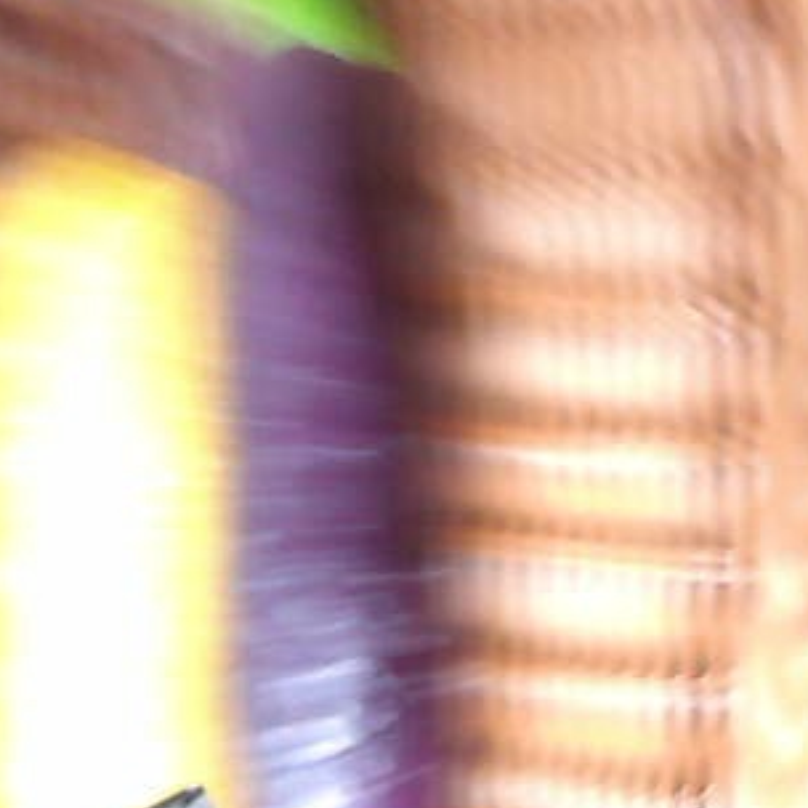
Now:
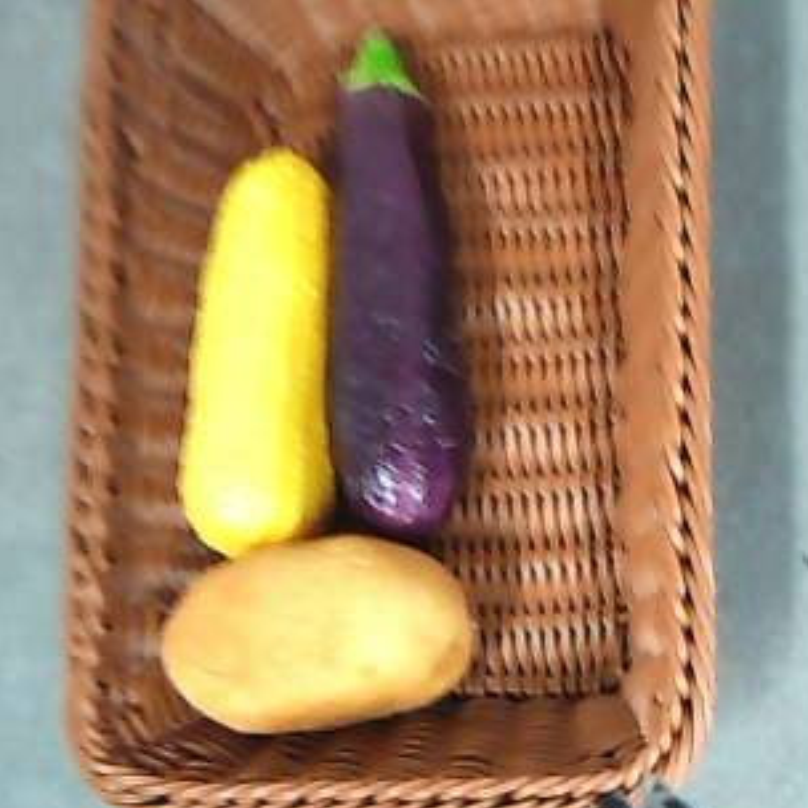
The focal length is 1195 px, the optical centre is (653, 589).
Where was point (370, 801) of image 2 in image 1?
out of view
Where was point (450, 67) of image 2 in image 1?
out of view
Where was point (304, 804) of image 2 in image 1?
out of view
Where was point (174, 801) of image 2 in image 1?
out of view
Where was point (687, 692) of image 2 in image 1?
out of view
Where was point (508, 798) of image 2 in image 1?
out of view
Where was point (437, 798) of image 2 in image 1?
out of view
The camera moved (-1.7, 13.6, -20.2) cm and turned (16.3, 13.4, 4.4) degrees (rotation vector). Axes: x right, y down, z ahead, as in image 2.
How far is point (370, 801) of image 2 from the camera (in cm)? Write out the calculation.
In image 1: out of view, so can't triangulate
Depth by eye: about 32.4 cm
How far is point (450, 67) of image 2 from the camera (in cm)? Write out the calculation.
In image 1: out of view, so can't triangulate
Depth by eye: about 41.0 cm
